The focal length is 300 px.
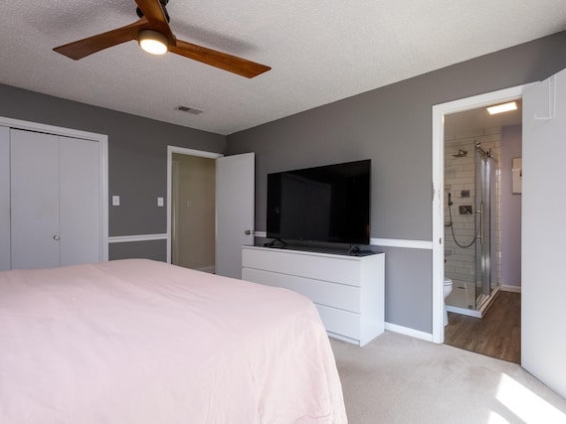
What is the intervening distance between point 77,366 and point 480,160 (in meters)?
4.36

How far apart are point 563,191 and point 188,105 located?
3363 millimetres

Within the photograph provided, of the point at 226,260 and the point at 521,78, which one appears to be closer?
the point at 521,78

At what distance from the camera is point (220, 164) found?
14.5 ft

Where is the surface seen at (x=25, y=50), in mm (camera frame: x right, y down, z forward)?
(-1887, -1192, 2278)

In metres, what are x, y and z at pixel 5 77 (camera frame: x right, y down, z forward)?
(-2.45, -1.19, 2.75)

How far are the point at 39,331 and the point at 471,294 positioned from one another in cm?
398

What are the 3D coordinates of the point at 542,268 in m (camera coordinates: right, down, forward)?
(1.71, 0.37, 1.88)

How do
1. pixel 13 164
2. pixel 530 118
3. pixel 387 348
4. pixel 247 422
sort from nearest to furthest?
pixel 247 422
pixel 530 118
pixel 387 348
pixel 13 164

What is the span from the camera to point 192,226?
18.0ft

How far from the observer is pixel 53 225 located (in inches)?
127

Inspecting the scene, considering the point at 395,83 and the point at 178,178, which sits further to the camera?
the point at 178,178

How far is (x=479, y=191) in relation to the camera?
3659 millimetres

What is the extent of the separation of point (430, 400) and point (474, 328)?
146cm

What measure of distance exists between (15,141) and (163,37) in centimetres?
241

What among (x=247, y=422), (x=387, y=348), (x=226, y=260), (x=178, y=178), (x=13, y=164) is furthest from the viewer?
(x=178, y=178)

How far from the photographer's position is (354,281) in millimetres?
2521

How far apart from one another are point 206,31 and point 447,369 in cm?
287

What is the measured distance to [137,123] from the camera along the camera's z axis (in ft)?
12.2

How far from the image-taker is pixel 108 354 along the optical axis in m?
0.83

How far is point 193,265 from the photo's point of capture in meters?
5.46

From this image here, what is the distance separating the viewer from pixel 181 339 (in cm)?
94

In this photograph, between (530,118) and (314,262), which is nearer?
(530,118)
